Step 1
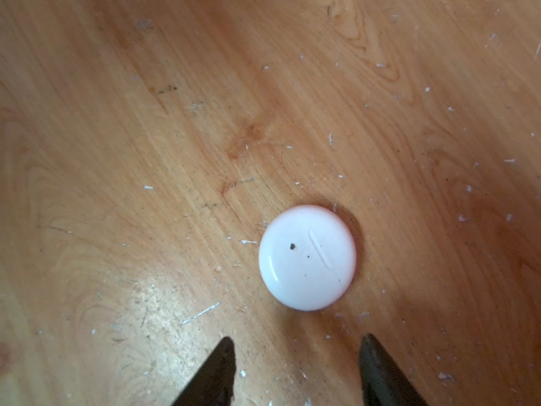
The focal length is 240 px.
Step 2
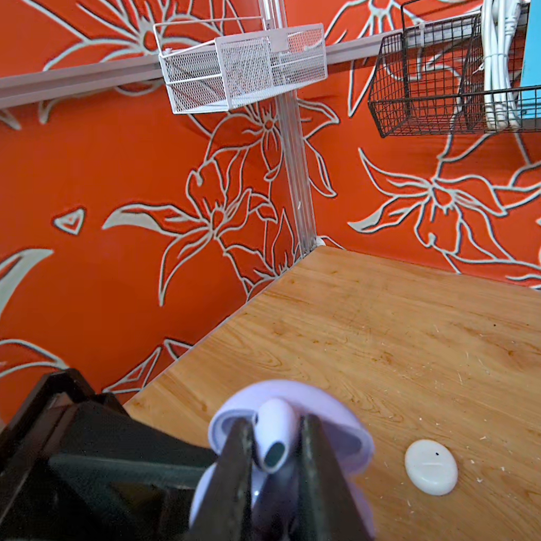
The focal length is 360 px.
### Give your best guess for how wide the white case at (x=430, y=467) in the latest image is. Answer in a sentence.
To fit around the white case at (x=430, y=467) in the latest image, the fingers should spread 49 mm.

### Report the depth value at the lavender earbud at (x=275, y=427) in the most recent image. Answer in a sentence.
The distance from the camera to the lavender earbud at (x=275, y=427) in the most recent image is 88 mm.

